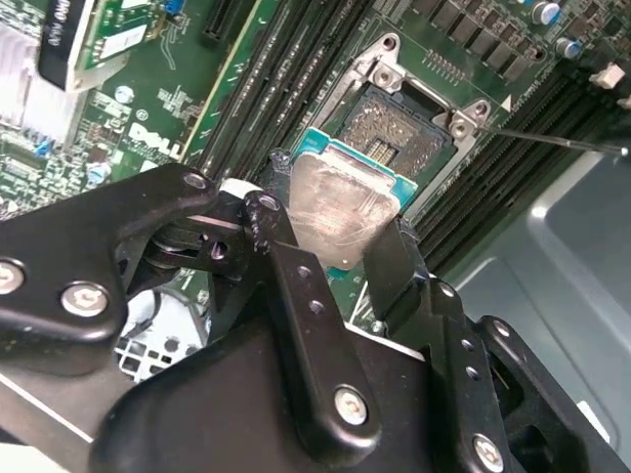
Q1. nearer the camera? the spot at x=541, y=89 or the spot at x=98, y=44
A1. It looks like the spot at x=98, y=44 is nearer.

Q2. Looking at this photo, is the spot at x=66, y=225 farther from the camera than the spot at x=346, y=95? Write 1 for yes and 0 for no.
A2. 0

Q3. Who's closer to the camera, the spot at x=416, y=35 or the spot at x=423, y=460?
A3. The spot at x=423, y=460 is nearer.

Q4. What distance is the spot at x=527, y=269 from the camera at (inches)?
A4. Looks like 8.4in.

